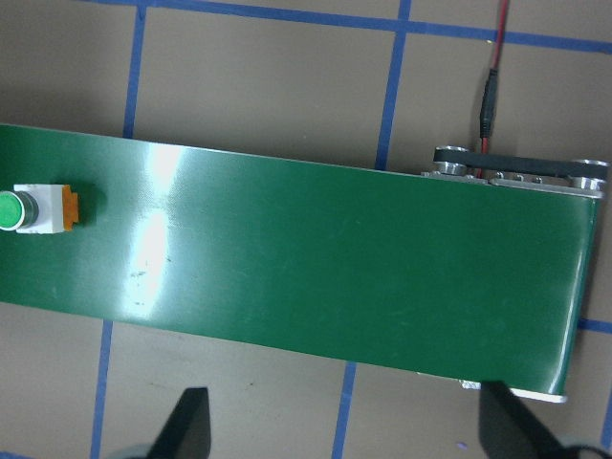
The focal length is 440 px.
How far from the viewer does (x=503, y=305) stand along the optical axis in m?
0.34

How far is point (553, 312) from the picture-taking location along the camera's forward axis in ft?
1.10

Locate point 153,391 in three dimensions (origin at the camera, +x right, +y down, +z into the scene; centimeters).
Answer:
(-15.8, 16.4, 44.6)

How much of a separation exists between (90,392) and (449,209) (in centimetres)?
39.6

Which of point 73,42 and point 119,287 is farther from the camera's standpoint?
point 73,42

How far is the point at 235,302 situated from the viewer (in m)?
0.36

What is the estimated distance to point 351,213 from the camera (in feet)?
1.13

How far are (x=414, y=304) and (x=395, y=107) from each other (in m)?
0.18

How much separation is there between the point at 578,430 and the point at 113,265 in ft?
1.46

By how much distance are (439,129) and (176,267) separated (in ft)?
0.85

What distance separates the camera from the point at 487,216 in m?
0.34

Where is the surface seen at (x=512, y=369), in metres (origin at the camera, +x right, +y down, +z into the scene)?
(0.156, 0.108, 0.340)

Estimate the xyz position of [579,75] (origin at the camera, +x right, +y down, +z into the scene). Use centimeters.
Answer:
(23.7, -13.5, 38.6)

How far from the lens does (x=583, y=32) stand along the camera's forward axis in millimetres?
383

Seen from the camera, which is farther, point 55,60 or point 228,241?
point 55,60

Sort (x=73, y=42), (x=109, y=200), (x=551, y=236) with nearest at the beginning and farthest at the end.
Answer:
1. (x=551, y=236)
2. (x=109, y=200)
3. (x=73, y=42)

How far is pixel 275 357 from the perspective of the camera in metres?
0.43

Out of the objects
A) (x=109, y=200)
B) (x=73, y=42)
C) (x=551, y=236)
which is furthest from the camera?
(x=73, y=42)

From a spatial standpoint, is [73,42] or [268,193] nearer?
[268,193]

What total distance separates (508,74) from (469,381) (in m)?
0.27

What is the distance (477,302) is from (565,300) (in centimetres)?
6.5

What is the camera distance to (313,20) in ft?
1.33

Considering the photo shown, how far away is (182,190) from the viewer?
1.171 feet
